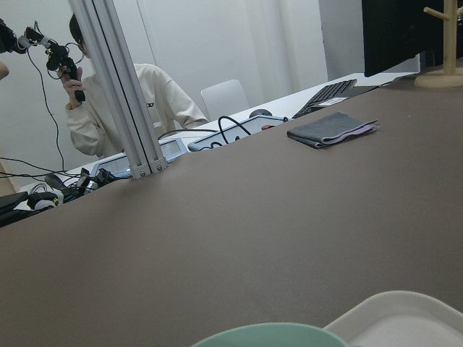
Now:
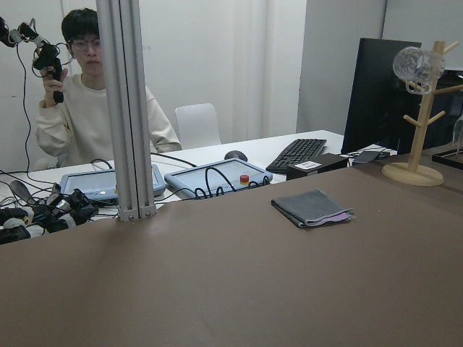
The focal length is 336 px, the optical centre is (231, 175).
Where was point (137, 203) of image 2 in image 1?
[146, 159]
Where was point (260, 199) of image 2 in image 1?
[276, 135]
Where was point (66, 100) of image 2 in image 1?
[89, 99]
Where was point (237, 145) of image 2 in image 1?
[263, 106]
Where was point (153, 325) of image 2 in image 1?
[155, 253]
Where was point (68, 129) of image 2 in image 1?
[98, 127]
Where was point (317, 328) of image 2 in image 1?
[332, 227]
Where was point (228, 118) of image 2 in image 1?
[258, 91]
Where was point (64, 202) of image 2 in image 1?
[91, 182]
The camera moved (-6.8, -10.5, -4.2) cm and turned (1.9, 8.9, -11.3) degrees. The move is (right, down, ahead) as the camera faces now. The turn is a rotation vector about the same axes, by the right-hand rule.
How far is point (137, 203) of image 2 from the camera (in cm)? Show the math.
Match in image 1: (146, 159)
Lens distortion: small
Corrected for the turn = (146, 159) rotated by (-1.9, -8.9, 11.3) degrees = (92, 147)
Disparity in y = 147 − 203 = -56 px
Pixels from centre = 147 − 175 = -28 px
Depth = (focal length × move down − pixels from centre × move ahead) / disparity = (336 × (-10.5) − (-28) × (-4.2)) / (-56) = (-3528 − 117.6) / (-56) = -3645.6 / (-56) = 65.1 cm
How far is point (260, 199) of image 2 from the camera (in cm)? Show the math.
Match in image 1: (276, 135)
Lens distortion: small
Corrected for the turn = (276, 135) rotated by (-1.9, -8.9, 11.3) degrees = (230, 151)
Disparity in y = 151 − 199 = -48 px
Pixels from centre = 151 − 175 = -24 px
Depth = (focal length × move down − pixels from centre × move ahead) / disparity = (336 × (-10.5) − (-24) × (-4.2)) / (-48) = (-3528 − 100.8) / (-48) = -3628.8 / (-48) = 75.6 cm
